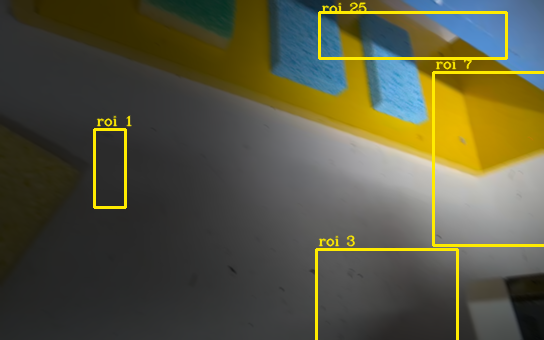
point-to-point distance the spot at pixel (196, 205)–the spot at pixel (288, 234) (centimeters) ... 7.7
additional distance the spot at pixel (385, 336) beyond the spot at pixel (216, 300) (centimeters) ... 6.2
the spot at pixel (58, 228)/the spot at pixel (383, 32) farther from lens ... spot at pixel (383, 32)
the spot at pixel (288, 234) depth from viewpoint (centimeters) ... 26.5
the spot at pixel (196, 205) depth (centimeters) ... 23.4
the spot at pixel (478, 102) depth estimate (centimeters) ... 45.5
